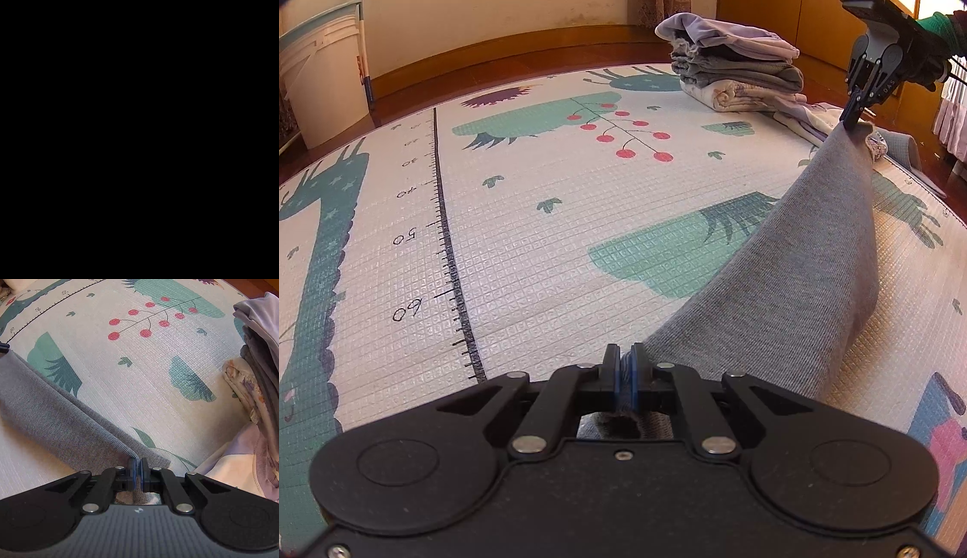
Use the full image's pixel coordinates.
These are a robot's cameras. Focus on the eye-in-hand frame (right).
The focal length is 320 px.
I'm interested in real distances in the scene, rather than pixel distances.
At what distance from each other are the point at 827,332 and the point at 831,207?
0.127 metres

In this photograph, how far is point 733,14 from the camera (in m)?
1.202

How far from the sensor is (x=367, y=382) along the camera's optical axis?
0.167 metres

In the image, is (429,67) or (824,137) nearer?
(824,137)

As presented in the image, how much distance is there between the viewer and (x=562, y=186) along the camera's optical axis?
0.323 m

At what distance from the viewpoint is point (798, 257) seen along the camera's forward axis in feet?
0.653

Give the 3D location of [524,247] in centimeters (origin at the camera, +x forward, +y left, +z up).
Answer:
(26.0, 8.4, 2.5)

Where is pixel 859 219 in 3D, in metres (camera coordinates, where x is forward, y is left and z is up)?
(0.217, -0.201, 0.049)

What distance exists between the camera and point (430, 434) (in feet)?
0.181

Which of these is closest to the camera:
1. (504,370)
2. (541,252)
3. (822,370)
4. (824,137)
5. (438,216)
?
(822,370)

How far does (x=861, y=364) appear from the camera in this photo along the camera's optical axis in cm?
18.6

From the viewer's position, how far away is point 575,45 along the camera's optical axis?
115.6 cm

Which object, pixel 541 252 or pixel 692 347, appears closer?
pixel 692 347

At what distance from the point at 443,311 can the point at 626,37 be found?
156.1 centimetres

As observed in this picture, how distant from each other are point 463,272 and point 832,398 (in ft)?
0.961

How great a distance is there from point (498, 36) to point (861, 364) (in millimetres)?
1514

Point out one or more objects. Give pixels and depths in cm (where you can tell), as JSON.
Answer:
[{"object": "grey knit garment", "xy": [796, 275], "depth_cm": 19.0}, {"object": "white bucket", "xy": [322, 82]}]

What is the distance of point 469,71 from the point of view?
0.888m
